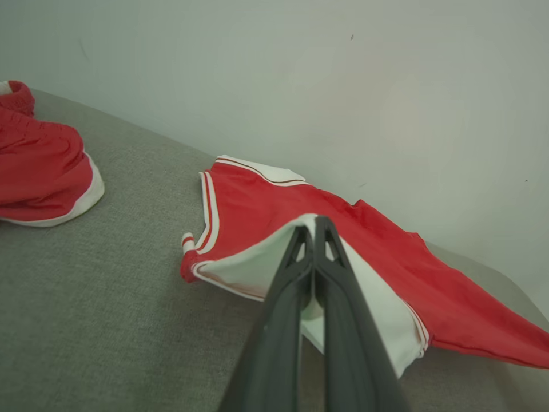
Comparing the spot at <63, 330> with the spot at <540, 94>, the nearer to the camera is the spot at <63, 330>.
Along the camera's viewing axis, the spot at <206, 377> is 0.183 m out.
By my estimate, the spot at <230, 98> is 0.506 m from the camera.
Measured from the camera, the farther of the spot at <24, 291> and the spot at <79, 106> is the spot at <79, 106>.
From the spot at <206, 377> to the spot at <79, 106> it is 0.373 m.
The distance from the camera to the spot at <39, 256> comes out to 0.196 m.
